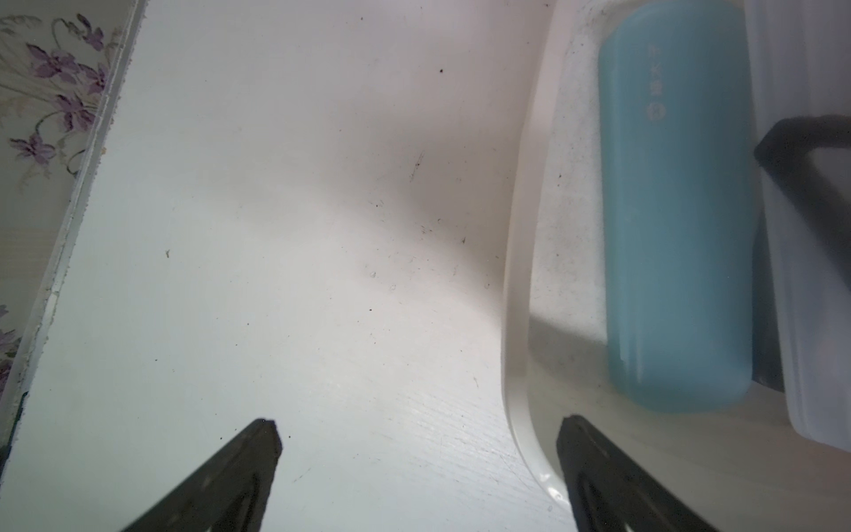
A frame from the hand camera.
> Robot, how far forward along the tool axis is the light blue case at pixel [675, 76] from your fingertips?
About 13.2 cm, forward only.
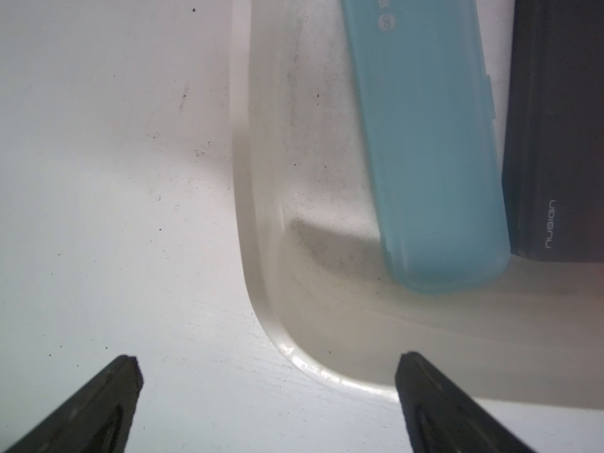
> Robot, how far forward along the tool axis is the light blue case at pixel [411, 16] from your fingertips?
About 14.1 cm, forward only.
